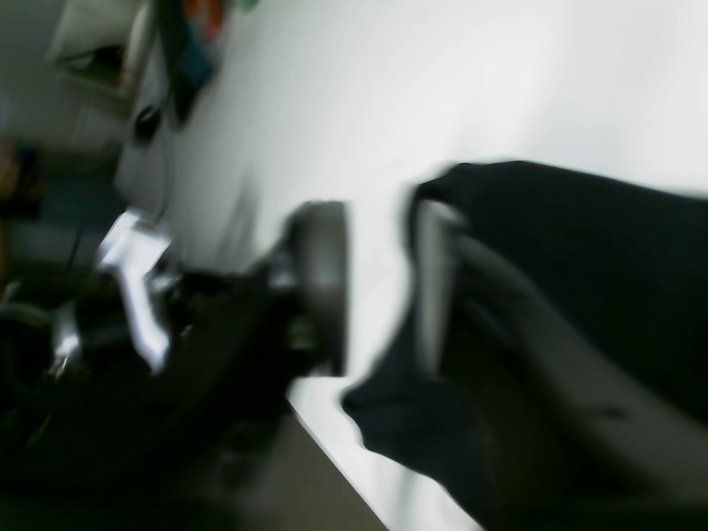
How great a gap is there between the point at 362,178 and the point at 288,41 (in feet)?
0.899

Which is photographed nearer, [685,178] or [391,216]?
[685,178]

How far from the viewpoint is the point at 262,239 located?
45.5cm

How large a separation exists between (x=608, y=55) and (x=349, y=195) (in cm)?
20.9

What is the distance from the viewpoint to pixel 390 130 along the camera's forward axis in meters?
0.334

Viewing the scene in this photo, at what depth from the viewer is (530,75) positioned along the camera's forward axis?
247 millimetres

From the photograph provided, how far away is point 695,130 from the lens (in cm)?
17.7

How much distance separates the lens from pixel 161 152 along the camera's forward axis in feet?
2.653

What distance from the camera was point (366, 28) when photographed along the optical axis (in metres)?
0.391

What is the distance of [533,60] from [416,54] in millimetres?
113

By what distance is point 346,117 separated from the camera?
0.383 m

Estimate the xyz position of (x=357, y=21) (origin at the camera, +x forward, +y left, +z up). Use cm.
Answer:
(40.4, -0.4, 24.4)

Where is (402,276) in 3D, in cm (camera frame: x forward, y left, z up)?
(29.4, -3.6, -0.8)

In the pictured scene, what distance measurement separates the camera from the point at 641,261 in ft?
0.547

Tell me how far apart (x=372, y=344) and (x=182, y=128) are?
625mm

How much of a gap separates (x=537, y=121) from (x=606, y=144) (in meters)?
0.046

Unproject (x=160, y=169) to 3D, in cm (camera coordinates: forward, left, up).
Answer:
(79.3, 36.6, 18.1)

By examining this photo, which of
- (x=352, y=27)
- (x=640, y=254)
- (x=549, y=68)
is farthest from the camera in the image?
(x=352, y=27)

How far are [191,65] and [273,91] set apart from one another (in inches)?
11.79

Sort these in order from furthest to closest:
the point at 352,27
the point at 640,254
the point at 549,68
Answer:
the point at 352,27 → the point at 549,68 → the point at 640,254

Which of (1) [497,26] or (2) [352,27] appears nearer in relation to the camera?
(1) [497,26]

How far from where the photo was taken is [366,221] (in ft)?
1.091

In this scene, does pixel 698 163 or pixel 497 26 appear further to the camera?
pixel 497 26
